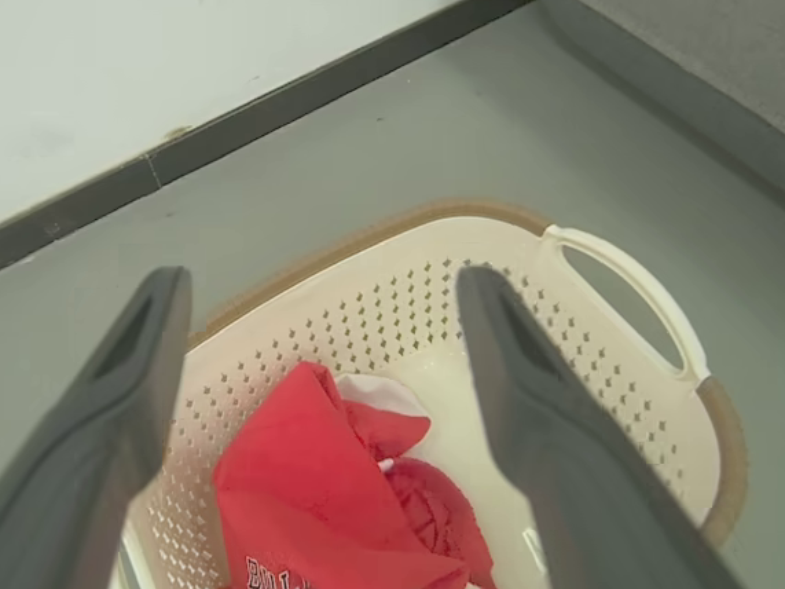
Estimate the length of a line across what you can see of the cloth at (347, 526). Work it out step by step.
Real size: about 14.1 cm
Edge pixels: (231, 578), (451, 481)
Size in the image = sqrt((451 - 231)^2 + (578 - 481)^2) = 240 px
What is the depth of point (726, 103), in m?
0.50
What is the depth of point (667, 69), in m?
0.54
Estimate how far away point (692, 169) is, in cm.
60.1
